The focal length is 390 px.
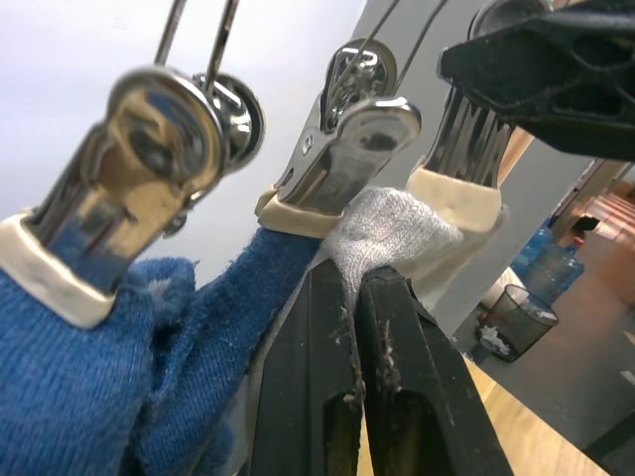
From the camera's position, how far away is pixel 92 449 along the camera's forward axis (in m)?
0.062

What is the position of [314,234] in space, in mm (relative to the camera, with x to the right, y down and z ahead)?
(0, -1, 97)

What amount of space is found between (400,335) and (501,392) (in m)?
0.435

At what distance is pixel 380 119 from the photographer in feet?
0.266

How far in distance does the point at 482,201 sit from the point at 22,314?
103mm

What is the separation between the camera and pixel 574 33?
0.221 ft

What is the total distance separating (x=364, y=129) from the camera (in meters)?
0.082

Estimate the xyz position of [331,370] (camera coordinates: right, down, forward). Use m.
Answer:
(0.003, 0.021, 0.061)

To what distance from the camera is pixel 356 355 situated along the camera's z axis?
0.064m

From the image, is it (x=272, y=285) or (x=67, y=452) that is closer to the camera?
(x=67, y=452)

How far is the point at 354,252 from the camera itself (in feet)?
0.279

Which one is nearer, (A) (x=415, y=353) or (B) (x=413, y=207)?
(A) (x=415, y=353)

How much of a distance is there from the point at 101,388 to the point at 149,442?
0.021 m

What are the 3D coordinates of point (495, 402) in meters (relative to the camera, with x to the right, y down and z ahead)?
(0.191, 0.173, 0.411)

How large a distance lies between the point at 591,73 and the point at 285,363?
0.240 ft

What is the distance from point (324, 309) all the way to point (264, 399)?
18mm

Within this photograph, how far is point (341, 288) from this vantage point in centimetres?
7.7

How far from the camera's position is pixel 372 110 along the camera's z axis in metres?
0.079

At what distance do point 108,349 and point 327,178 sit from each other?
0.055 meters

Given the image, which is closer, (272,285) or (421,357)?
(421,357)

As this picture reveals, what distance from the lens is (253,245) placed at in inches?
3.71
